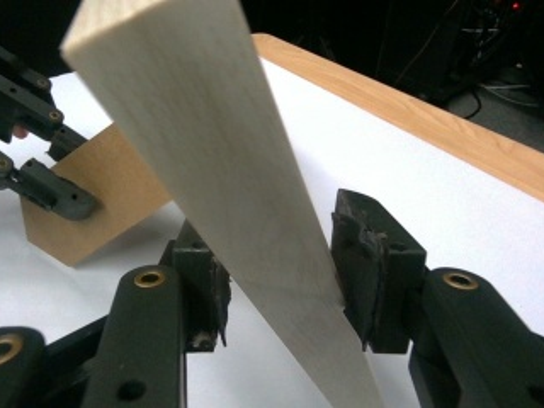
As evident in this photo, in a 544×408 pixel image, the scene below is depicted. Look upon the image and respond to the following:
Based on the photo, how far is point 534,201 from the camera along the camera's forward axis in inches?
11.88

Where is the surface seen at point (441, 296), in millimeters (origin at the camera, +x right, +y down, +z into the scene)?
(29, 16, 66)

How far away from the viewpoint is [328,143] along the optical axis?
1.181 feet

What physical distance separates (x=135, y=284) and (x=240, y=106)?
0.039m

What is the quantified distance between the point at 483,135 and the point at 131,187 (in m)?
0.368

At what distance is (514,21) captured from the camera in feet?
5.012

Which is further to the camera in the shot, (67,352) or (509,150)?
(509,150)

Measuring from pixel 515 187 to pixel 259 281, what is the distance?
0.344 meters

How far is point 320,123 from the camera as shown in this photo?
1.265ft

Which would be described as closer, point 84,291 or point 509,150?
point 84,291

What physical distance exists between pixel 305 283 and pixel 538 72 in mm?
1831

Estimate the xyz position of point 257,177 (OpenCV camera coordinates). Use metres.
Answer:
(-0.002, -0.004, 0.061)

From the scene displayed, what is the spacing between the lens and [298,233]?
71 mm

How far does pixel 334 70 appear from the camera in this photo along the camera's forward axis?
1.689 feet

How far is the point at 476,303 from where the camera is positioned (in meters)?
0.064

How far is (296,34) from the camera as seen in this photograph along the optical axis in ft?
4.842

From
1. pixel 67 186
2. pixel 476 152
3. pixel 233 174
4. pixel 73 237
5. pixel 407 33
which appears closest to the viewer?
pixel 233 174

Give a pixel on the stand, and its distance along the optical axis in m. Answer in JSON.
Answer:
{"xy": [107, 196], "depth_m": 0.205}
